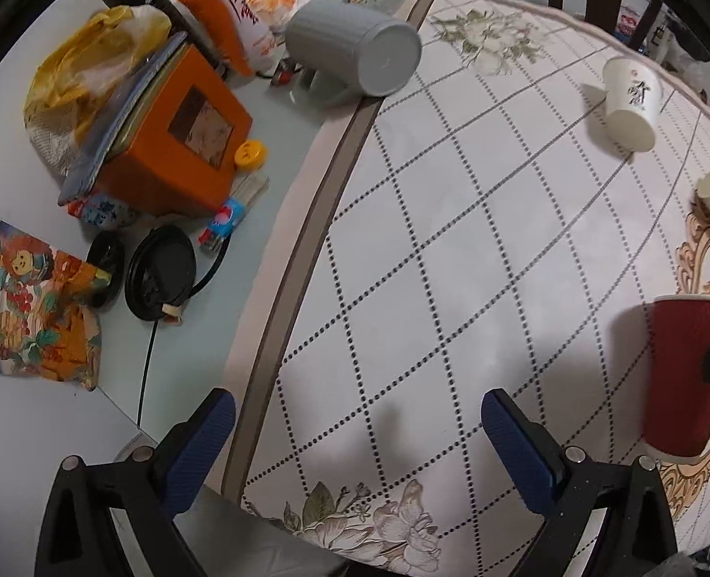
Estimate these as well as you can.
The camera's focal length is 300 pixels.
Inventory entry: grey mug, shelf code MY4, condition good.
Give the depth of point x=319, y=306 relative to the camera. No need to be exact. Write numbers in words. twenty-one centimetres
How far away from the viewer does the grey cup at x=355, y=53 sit? No need to be exact. Write numbers in words. eighteen centimetres
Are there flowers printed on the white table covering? Yes, there are flowers.
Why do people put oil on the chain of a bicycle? Oil reduces friction and helps keep the chain from wearing out and rusting.
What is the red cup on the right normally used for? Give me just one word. Drinking
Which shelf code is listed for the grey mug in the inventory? Shelf code MY4
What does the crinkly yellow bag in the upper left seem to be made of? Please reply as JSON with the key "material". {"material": "plastic"}
How far from the camera would you say point x=378, y=166 is? No need to be exact. Write numbers in words. twenty-two centimetres
